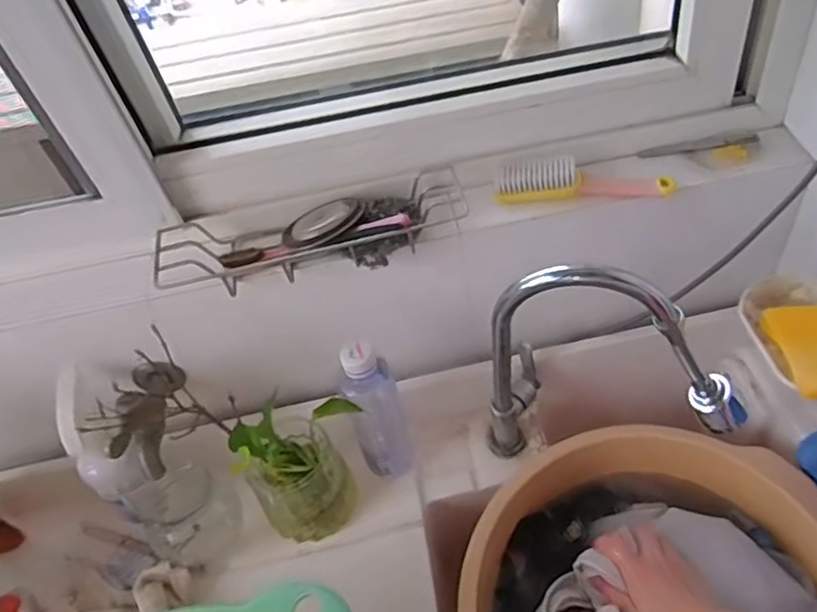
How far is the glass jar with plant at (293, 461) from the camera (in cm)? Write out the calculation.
Edges: (319, 404), (319, 540)
Actual size parallel to the image plane: about 14.2 cm
Apparent size = 540 - 404 = 136 px
Focal length: about 620 px
Distance = focal length * actual size / apparent size = 620 * 14.2 / 136 = 64.7 cm
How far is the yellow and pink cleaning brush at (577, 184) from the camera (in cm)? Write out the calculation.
Edges: (495, 192), (677, 184)
Actual size parallel to the image plane: about 18.6 cm
Apparent size = sqrt((677 - 495)^2 + (192 - 184)^2) = 182 px
Distance = focal length * actual size / apparent size = 620 * 18.6 / 182 = 63.4 cm
